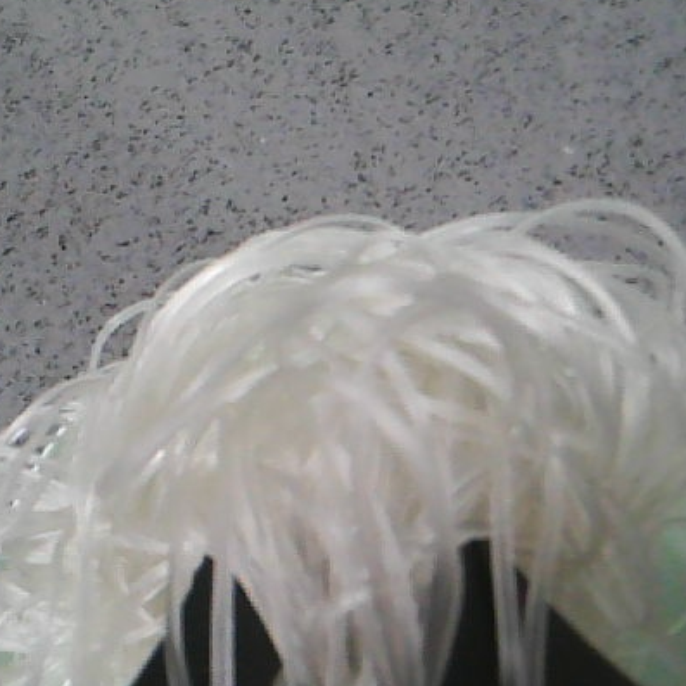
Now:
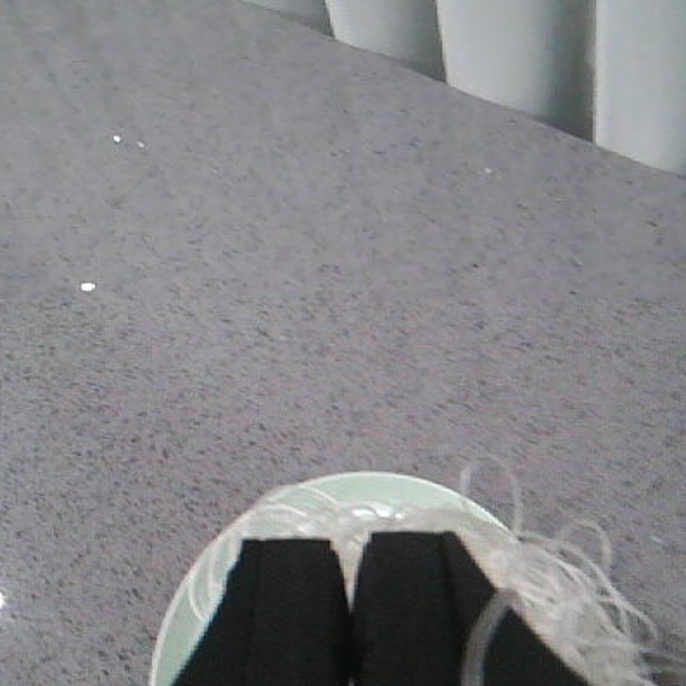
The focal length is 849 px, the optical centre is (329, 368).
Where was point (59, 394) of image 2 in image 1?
out of view
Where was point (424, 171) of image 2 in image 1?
out of view
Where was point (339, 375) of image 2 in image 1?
[375, 119]
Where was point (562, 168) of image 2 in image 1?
out of view
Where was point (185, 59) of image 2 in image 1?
out of view
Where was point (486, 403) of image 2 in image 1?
[649, 176]
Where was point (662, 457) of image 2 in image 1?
out of view
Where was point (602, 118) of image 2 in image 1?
out of view
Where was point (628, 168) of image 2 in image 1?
out of view
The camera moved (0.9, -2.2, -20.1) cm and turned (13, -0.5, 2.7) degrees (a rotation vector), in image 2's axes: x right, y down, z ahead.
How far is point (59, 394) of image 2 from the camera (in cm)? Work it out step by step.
Same point in image 1: out of view, so can't triangulate
Depth by eye ~ 52.9 cm
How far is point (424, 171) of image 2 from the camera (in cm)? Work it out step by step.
Same point in image 1: out of view, so can't triangulate
Depth by eye ~ 58.3 cm
